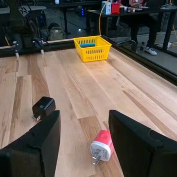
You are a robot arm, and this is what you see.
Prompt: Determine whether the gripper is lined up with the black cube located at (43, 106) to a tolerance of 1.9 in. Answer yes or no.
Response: no

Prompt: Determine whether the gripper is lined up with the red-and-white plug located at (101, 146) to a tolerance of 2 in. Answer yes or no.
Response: no

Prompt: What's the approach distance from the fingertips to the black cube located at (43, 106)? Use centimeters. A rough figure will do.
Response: ~18 cm

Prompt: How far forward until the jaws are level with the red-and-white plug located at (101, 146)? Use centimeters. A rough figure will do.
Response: ~8 cm

